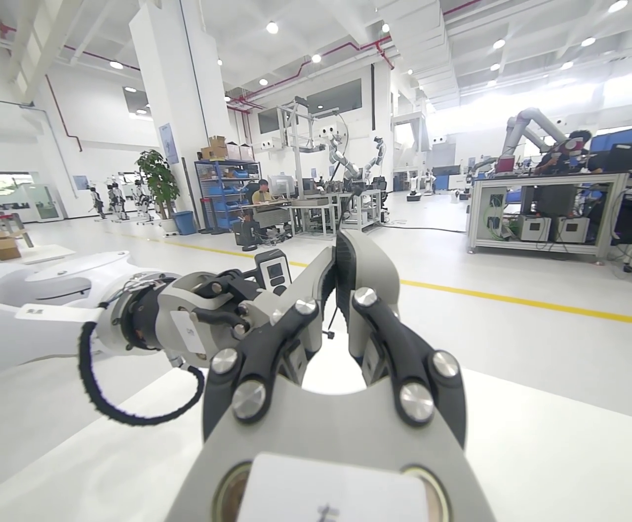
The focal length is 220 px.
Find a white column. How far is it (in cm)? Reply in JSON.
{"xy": [176, 55], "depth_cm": 364.4}
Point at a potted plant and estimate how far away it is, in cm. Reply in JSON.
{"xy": [154, 167], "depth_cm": 407.2}
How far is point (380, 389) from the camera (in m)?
0.061
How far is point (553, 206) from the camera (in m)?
2.542
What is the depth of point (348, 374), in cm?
43.7
